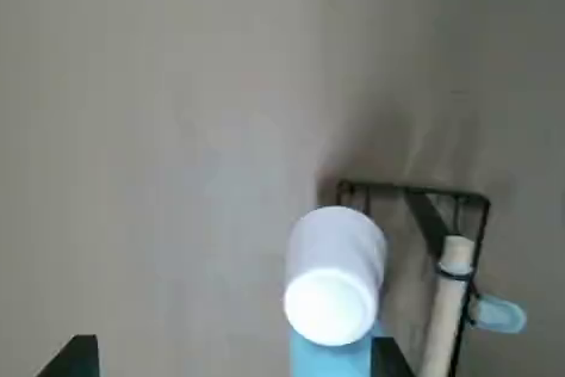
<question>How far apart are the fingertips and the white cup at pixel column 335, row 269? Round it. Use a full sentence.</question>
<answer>Distance from the claw tips to the white cup at pixel column 335, row 269 is estimated at 13 cm.</answer>
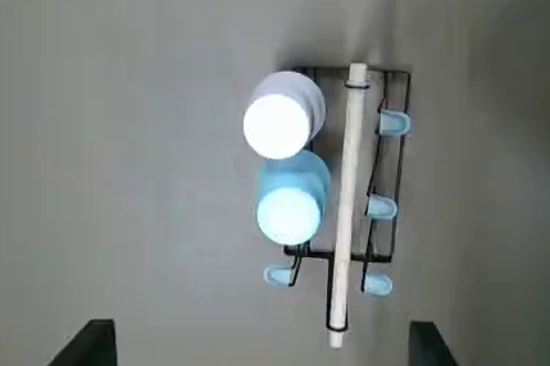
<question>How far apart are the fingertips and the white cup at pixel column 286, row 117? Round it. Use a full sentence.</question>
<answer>Distance from the claw tips to the white cup at pixel column 286, row 117 is estimated at 27 cm.</answer>
